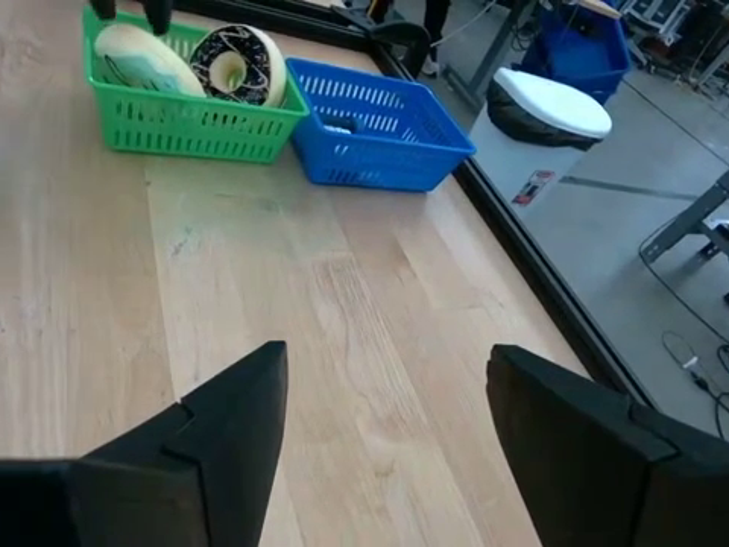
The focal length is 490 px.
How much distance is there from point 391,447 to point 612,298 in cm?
214.2

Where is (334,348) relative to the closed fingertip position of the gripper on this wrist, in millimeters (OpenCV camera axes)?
(-23, 27, 191)

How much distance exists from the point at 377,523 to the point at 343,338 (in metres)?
0.110

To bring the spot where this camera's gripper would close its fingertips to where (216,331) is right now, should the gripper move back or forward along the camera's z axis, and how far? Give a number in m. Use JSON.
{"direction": "forward", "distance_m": 0.166}

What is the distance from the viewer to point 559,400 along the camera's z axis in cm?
7.8

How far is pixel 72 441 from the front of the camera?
0.208 meters

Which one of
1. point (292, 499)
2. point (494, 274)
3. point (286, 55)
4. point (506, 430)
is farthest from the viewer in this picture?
point (286, 55)

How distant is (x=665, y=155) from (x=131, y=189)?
14.068 feet

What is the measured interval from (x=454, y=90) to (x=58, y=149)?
302.9cm

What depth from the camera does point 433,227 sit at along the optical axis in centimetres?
43.5

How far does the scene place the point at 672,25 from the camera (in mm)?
4807

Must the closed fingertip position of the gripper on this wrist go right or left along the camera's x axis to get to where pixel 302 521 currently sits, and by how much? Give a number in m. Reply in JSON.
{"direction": "left", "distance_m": 0.033}

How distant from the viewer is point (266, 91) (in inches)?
14.63

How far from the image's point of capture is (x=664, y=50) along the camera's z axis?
4.923 meters

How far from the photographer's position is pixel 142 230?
30.4 centimetres

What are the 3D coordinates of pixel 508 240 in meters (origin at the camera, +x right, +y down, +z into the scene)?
(0.130, -0.030, 0.454)

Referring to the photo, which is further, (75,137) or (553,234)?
(553,234)

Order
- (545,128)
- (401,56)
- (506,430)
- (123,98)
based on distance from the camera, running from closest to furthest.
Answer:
(506,430)
(123,98)
(401,56)
(545,128)

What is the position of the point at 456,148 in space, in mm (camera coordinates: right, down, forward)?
(78, -107, 423)

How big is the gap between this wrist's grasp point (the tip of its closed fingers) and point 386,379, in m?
0.197

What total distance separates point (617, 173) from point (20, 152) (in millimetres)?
3454

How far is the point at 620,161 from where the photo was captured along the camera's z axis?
11.040ft

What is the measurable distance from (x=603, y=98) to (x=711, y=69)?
276.2cm

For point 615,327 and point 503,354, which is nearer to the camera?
point 503,354

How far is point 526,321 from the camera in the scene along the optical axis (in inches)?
15.48

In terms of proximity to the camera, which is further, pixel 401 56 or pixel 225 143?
pixel 401 56

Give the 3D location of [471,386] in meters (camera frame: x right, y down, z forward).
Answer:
(0.069, 0.074, 0.323)
